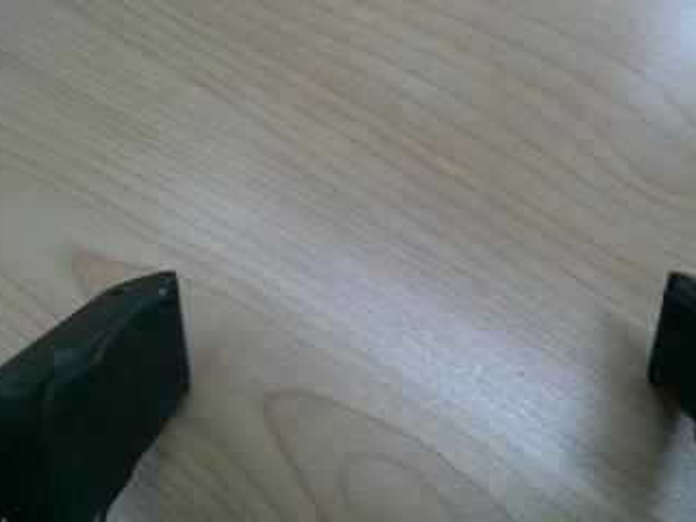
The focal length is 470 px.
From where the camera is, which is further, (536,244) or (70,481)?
(536,244)

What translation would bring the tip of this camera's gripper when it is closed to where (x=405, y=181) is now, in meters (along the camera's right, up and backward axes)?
(-0.001, 0.026, -0.005)

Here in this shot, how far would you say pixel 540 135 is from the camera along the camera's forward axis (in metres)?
0.121

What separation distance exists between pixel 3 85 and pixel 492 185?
0.135 m

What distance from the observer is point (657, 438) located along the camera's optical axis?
0.089 metres

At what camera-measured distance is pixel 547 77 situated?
0.130 meters

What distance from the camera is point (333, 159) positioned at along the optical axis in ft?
0.394

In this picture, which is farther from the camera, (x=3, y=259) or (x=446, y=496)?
(x=3, y=259)

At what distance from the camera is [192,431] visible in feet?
0.309

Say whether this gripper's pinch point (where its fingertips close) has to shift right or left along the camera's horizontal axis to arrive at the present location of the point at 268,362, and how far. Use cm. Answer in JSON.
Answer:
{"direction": "left", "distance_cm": 3.2}

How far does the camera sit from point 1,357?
0.332 feet

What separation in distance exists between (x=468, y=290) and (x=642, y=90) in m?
0.081

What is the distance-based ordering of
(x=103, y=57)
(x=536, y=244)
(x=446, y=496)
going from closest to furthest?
(x=446, y=496) → (x=536, y=244) → (x=103, y=57)

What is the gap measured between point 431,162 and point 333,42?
0.164ft

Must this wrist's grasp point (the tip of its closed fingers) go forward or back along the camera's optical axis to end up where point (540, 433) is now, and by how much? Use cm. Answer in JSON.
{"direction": "back", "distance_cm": 2.1}

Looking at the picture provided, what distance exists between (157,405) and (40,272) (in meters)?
0.059

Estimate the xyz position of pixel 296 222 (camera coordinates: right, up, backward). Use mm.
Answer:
(-12, 9, -113)

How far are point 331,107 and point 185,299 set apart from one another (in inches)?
2.46

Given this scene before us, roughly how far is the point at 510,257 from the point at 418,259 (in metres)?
0.021

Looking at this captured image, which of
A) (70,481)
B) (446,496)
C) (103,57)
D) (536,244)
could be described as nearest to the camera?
(70,481)

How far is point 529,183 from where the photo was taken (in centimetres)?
11.5

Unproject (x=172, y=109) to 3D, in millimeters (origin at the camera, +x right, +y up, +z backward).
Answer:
(-46, 40, -129)

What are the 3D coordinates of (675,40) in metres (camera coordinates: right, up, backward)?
(0.098, 0.066, -0.135)

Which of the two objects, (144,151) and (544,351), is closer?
(544,351)

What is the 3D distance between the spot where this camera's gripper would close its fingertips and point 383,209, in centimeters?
2.0

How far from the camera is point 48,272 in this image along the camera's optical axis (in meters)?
0.109

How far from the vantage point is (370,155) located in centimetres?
12.0
